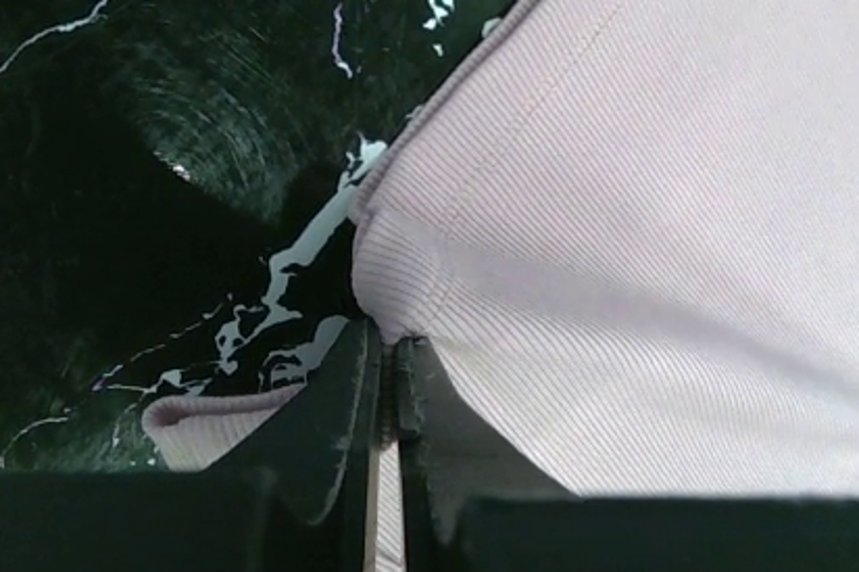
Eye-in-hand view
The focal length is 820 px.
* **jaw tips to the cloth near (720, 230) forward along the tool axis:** 0.059m
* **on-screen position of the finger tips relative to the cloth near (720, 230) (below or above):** Below
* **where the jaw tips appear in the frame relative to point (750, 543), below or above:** Above
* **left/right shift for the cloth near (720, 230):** Right: 0.085m
